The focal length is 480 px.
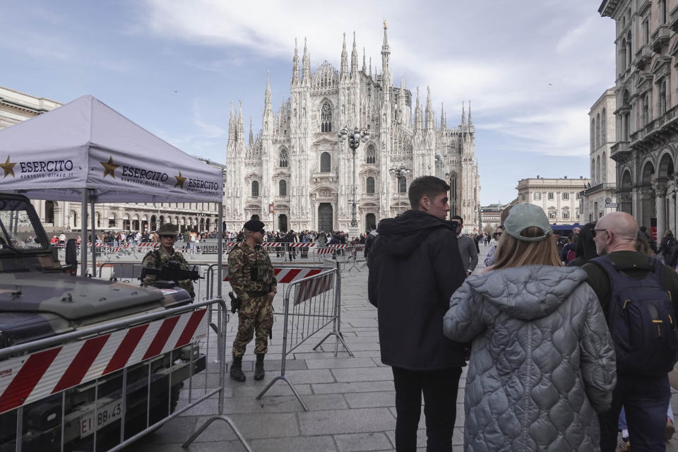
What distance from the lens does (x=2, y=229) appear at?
392 centimetres

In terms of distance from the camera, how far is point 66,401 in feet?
8.53

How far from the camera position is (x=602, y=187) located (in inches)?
1623

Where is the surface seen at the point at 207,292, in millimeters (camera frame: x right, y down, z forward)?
(-1731, 868, 6305)

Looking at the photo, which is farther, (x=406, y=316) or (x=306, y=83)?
(x=306, y=83)

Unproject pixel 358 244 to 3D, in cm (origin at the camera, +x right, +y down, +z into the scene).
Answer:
(101, 97, 2488)

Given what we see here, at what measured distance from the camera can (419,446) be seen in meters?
3.50

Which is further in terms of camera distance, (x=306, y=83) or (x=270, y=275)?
(x=306, y=83)

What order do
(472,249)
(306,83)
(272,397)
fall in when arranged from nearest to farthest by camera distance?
(272,397) → (472,249) → (306,83)

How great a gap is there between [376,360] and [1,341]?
13.5 ft

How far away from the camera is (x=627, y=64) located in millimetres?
26125

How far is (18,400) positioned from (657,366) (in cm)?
307

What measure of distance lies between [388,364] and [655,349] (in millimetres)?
1358

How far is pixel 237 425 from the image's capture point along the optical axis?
390cm

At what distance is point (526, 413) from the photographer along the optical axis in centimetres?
193

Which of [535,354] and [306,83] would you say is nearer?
[535,354]

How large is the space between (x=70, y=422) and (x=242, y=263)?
8.28ft

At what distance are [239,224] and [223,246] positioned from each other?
21.1m

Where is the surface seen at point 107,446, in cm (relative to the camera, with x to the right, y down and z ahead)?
(-154, 147, 320)

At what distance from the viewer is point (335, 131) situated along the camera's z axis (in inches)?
2003

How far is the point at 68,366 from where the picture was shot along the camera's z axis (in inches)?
93.3

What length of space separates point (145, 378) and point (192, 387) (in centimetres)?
171

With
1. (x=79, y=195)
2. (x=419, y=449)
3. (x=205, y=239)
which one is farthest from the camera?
(x=205, y=239)
